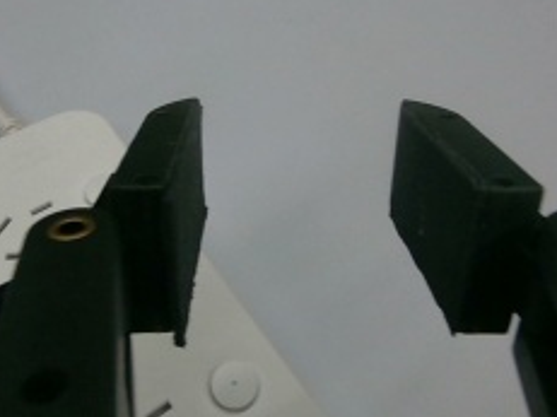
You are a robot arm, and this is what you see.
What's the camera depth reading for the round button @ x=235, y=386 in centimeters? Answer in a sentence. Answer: That's 15.4 cm.
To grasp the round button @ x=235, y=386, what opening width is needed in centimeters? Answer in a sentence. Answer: It's about 1.5 cm across.
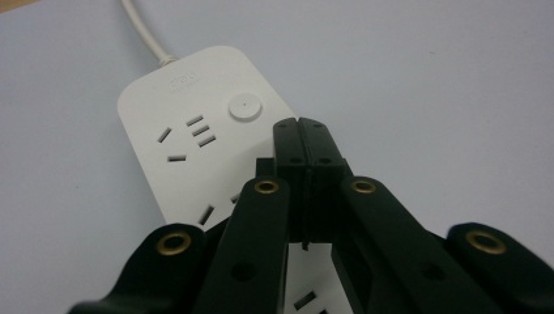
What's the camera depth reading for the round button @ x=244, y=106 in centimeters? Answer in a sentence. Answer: That's 12.6 cm.
